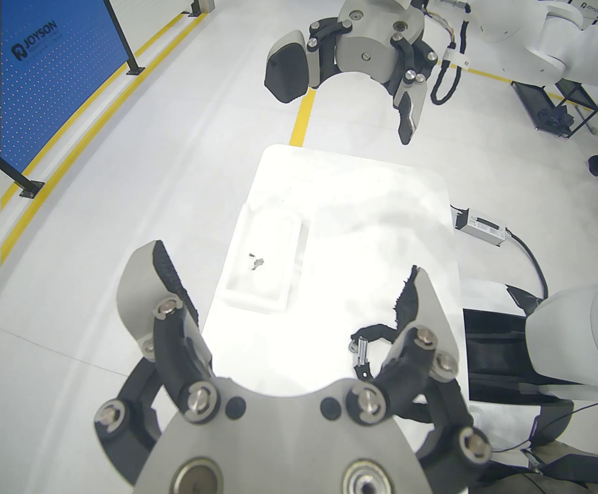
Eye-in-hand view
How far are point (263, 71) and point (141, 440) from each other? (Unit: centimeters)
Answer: ~269.3 cm
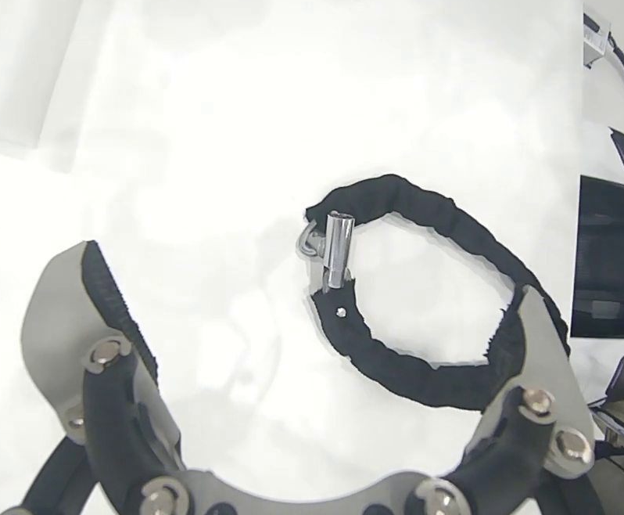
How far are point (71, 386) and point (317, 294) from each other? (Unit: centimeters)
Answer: ~19.9 cm
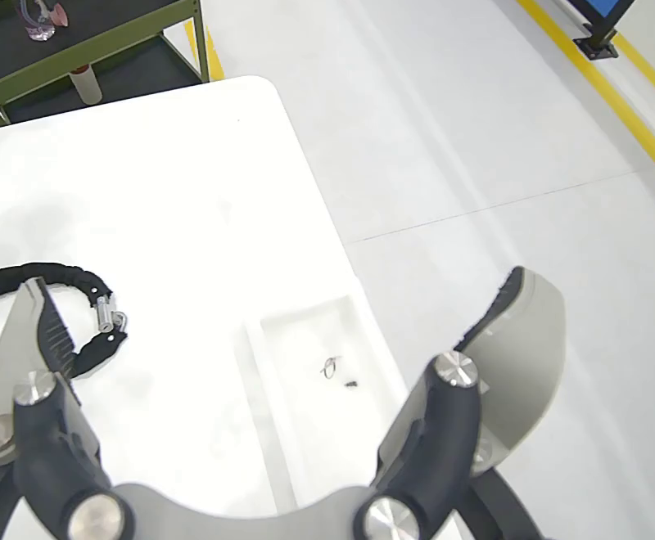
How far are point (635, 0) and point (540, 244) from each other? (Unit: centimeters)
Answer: ~132.1 cm
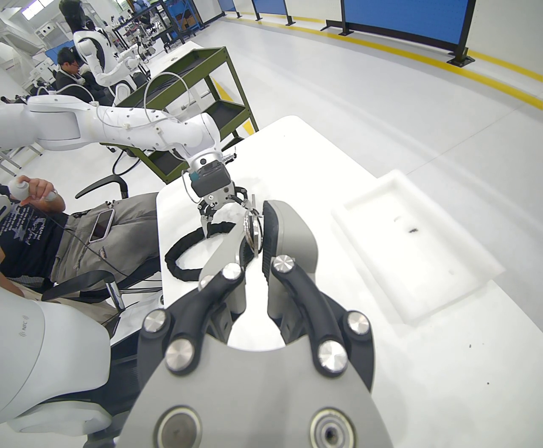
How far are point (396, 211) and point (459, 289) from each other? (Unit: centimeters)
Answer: ~17.0 cm
